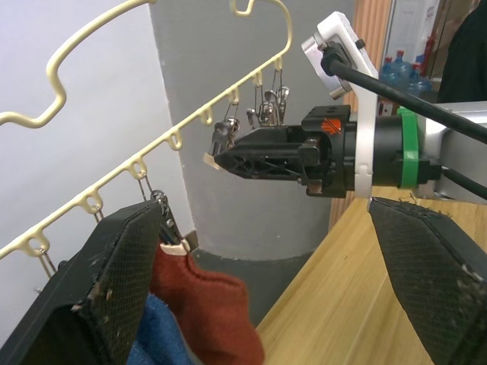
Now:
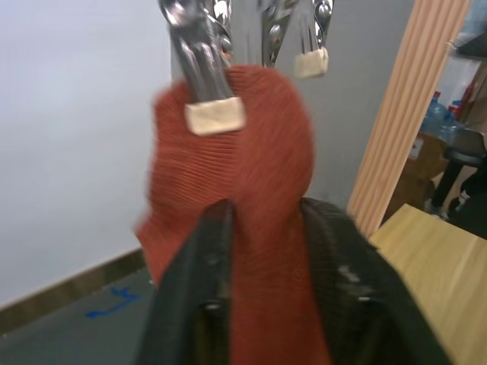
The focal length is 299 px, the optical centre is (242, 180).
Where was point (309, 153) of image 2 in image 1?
moved
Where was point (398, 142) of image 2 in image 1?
hidden
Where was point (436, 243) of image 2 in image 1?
[400, 192]
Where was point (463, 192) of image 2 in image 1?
hidden
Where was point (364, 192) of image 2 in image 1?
hidden
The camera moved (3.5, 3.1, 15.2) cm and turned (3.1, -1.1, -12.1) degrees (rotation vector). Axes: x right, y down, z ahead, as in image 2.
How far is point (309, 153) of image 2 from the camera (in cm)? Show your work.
In image 1: it moved, so can't triangulate
Estimated depth ≈ 9.8 cm
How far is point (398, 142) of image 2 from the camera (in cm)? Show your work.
In image 1: hidden, so can't triangulate
Estimated depth ≈ 31.9 cm
